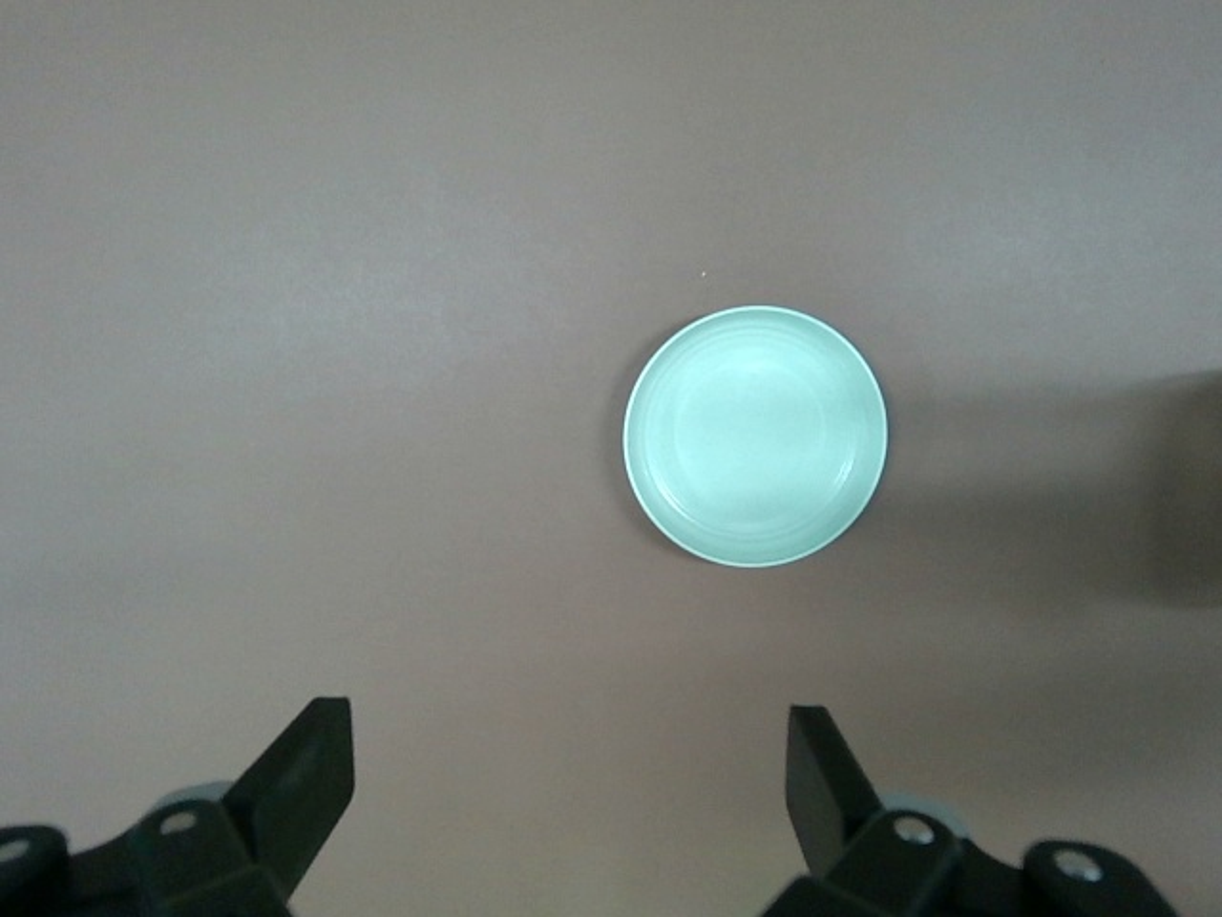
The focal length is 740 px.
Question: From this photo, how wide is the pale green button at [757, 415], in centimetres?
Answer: about 18.2 centimetres

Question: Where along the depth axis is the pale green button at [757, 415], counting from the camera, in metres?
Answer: about 0.532 metres

